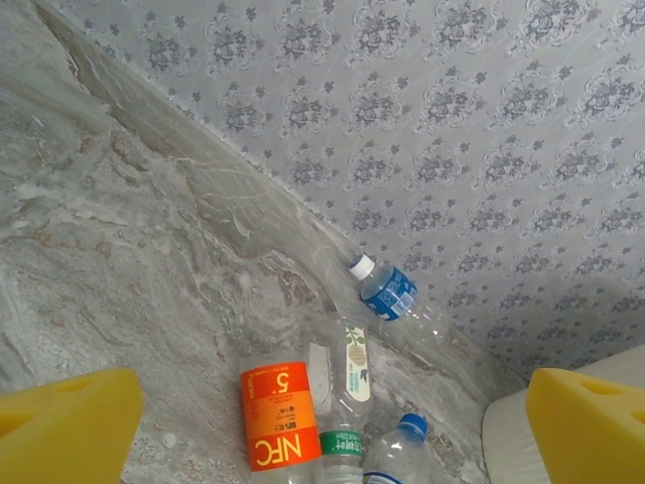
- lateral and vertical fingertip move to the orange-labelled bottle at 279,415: Left by 40 millimeters / down by 184 millimeters.
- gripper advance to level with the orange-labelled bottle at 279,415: 151 millimeters.
